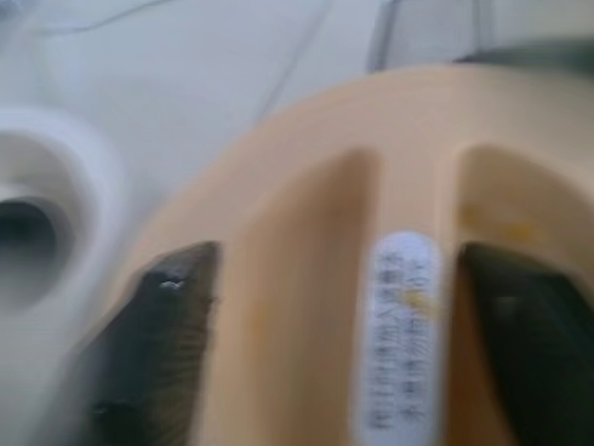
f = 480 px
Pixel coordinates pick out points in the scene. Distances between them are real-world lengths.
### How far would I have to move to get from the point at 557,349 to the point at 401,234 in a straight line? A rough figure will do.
4 centimeters.

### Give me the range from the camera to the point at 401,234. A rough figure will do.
10 centimeters.

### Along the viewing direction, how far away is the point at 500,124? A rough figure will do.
12 centimeters.

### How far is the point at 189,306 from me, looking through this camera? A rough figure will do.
8 centimeters.

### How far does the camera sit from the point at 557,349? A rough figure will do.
7 centimeters.

